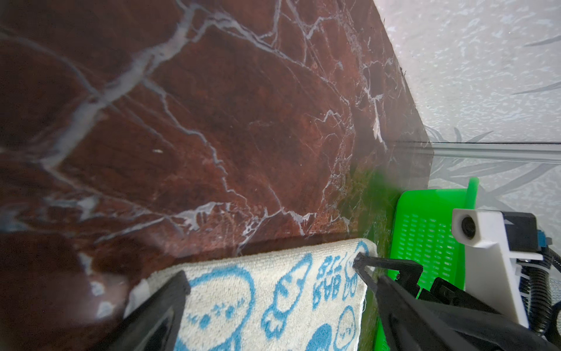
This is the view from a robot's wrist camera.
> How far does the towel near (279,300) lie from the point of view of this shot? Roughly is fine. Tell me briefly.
About 147 millimeters from the camera.
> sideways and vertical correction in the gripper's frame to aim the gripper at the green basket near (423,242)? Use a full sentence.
It's 223 millimeters to the right and 133 millimeters down in the gripper's frame.
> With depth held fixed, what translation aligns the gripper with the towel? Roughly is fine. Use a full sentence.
The offset is 1 millimeter to the right and 56 millimeters down.
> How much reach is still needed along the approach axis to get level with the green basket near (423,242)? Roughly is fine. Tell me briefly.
Approx. 161 millimeters.
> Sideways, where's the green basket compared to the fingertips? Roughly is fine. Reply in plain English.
223 millimeters to the right to line up with the green basket.
